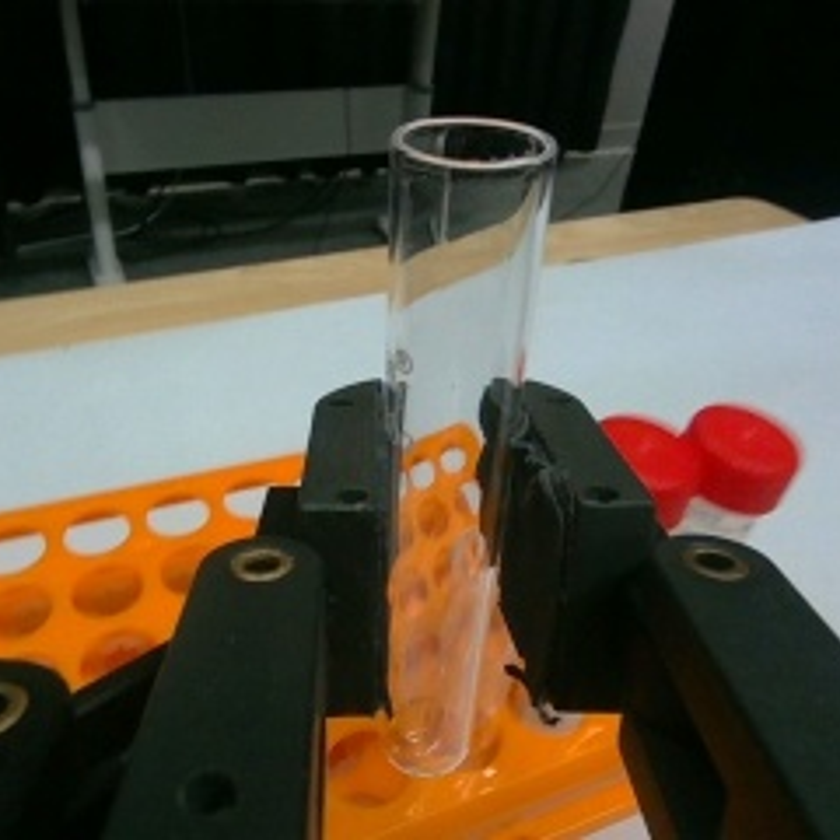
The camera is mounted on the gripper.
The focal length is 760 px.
Input: If a hand at the photo's centre reaches for the red cap seen at <743, 446>, does it go right or left? Format: JSON
Output: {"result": "right"}
Input: If the wrist turned the camera away from the red cap seen at <743, 446>, would it be turning right or left? Format: JSON
Output: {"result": "left"}
Input: If the red cap seen at <743, 446> and the test tube seen at <446, 575> swapped places, would the red cap seen at <743, 446> end up closer to the camera than it is now? Format: JSON
Output: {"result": "yes"}
Input: If this photo were turned upside down, which would then appear lower in it: the test tube seen at <446, 575> or the red cap seen at <743, 446>? Format: JSON
Output: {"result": "the red cap"}
